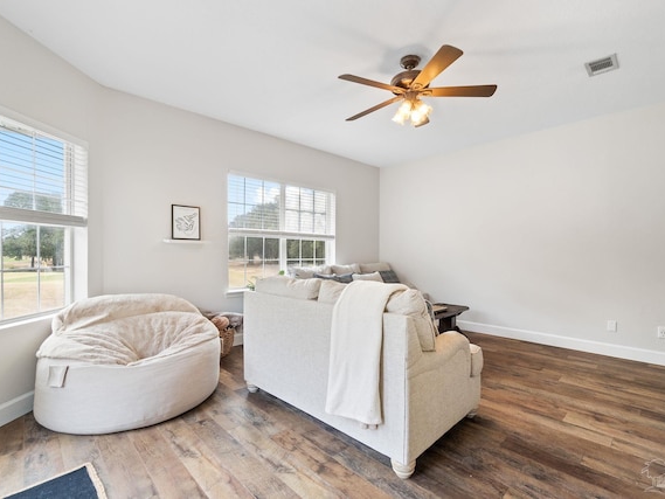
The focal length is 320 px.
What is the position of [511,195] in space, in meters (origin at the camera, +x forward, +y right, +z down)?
(4.26, 2.40, -0.73)

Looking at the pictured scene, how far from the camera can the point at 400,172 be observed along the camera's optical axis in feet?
18.1

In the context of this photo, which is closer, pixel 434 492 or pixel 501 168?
pixel 434 492

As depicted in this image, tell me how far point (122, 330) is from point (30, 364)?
0.59 metres

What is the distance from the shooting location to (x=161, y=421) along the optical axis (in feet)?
7.12

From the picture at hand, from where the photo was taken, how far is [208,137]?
3717 millimetres

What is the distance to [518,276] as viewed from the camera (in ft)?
13.9

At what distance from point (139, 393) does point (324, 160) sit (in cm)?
392

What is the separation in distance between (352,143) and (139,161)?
2.67 metres

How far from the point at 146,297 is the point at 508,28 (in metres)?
3.58

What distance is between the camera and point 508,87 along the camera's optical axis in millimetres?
2927

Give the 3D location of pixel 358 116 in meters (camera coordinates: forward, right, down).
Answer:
(2.88, 0.23, -1.21)

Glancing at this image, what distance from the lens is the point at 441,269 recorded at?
4985 mm

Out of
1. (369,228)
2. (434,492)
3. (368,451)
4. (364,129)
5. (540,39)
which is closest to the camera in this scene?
(434,492)

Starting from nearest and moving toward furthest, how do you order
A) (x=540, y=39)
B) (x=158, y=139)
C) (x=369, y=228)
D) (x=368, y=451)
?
(x=368, y=451), (x=540, y=39), (x=158, y=139), (x=369, y=228)

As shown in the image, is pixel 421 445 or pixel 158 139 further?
pixel 158 139

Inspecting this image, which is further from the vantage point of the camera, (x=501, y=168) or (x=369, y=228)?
(x=369, y=228)

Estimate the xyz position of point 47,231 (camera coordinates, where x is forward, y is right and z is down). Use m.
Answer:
(2.56, -2.29, -0.14)

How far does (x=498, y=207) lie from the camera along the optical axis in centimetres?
438

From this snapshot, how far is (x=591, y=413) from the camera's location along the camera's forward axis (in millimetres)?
2341

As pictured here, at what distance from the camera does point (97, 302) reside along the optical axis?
2.64 meters

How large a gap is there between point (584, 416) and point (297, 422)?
2.07m

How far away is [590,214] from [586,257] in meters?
0.50
